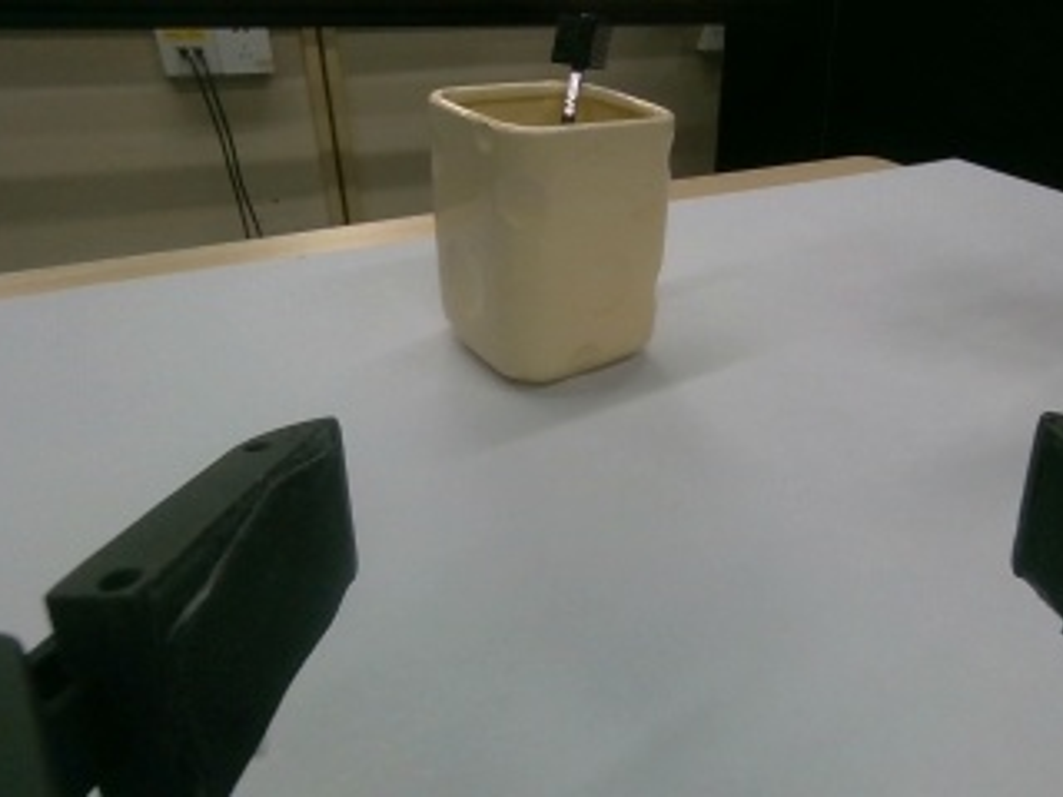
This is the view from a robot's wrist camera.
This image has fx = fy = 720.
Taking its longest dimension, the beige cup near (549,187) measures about 136 mm.
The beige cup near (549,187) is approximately 96 mm in width.
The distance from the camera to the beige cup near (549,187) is 260 mm.
